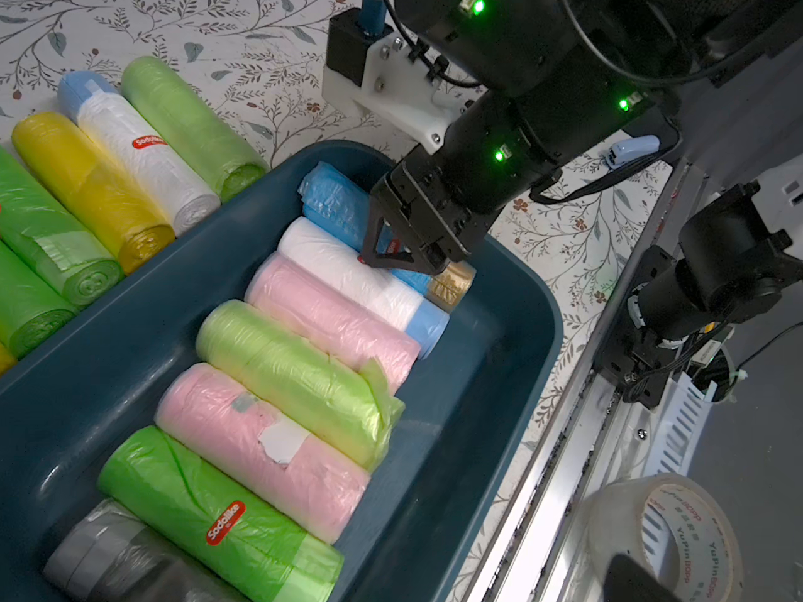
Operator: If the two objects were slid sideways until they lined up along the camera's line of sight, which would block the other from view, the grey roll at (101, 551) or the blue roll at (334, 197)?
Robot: The grey roll
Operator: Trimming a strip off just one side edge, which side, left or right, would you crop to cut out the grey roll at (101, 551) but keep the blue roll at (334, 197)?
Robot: Left
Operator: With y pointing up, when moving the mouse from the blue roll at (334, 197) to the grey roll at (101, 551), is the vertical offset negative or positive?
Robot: Negative
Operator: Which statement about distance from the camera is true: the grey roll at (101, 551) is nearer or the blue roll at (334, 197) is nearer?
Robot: The grey roll is nearer
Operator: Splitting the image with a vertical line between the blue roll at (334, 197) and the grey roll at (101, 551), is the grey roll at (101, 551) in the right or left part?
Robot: Left
